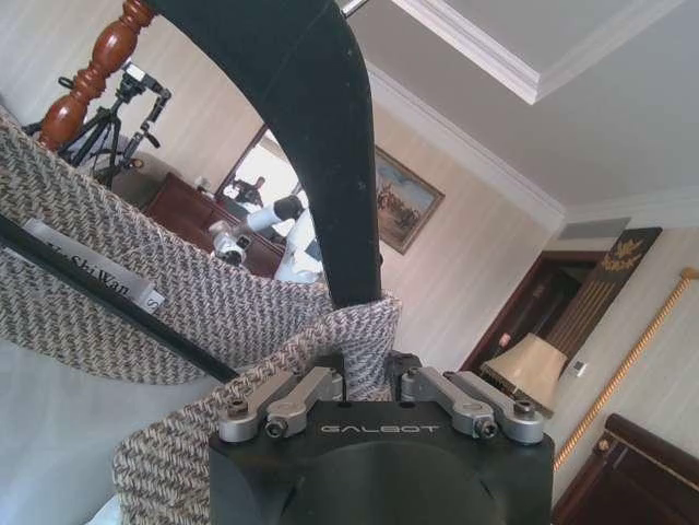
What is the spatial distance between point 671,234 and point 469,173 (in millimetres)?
1583

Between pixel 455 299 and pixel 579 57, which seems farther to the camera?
pixel 455 299

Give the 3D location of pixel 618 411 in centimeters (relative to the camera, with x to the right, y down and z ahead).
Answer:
(127.0, 67.7, 195.8)

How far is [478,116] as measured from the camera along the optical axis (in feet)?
10.340

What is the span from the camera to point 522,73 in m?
2.555

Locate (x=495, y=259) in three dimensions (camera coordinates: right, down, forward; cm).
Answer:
(129.4, -4.9, 366.0)

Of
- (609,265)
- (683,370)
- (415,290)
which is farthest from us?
(415,290)

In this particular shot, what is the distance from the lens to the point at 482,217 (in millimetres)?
3637

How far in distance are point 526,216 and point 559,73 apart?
1.527 metres

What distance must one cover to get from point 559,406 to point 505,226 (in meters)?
1.737

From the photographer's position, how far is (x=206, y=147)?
3.441m

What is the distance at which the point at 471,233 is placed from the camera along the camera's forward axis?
11.942 ft

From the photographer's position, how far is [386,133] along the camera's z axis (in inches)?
140.16

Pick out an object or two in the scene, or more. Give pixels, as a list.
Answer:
- hanger (318,143)

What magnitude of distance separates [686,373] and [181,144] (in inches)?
137.77

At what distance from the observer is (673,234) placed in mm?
2360

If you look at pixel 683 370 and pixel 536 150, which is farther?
pixel 536 150

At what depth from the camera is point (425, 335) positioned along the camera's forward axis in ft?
12.024
